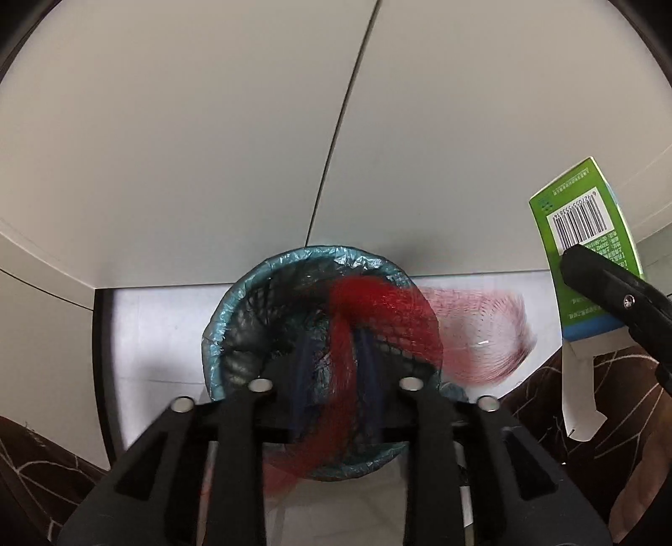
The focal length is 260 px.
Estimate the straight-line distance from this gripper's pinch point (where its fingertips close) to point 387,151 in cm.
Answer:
13.3

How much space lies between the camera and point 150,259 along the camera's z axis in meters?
0.288

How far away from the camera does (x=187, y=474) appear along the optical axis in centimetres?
4.7

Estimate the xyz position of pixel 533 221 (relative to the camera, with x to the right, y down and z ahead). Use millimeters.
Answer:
(282, -77, 279)

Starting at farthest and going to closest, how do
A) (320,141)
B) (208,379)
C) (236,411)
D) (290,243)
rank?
(290,243) → (208,379) → (320,141) → (236,411)

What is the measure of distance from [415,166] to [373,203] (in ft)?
0.193

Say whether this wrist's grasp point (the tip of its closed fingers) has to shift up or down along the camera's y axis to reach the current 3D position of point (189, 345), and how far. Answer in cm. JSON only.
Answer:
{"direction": "down", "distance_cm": 11.2}

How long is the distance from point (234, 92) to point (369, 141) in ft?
0.301

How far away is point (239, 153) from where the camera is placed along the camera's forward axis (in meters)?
0.151

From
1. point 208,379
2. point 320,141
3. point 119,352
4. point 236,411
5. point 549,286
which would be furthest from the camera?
point 549,286

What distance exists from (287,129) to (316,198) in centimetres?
8.3

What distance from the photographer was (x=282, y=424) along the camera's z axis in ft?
0.218

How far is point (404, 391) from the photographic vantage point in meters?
0.077

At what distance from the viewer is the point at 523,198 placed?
22.0 centimetres

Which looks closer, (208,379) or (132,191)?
(132,191)

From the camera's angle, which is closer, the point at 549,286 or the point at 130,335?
the point at 130,335

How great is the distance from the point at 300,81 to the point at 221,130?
0.189ft

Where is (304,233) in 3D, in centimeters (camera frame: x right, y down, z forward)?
(-3.2, -4.7, 27.9)

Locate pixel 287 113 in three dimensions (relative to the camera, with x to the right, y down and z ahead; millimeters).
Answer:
(-27, -93, 125)

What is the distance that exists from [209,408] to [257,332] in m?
0.307

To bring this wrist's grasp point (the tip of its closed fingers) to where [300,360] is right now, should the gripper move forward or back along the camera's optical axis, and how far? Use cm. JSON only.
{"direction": "back", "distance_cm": 3.2}

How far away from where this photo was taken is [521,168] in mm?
172

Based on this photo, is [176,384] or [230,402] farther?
[176,384]

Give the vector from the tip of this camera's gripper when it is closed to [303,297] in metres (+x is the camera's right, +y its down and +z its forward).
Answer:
(-0.045, -0.003, 0.265)

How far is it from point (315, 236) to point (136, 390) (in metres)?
0.535

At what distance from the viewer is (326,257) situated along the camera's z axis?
310mm

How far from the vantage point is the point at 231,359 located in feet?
0.942
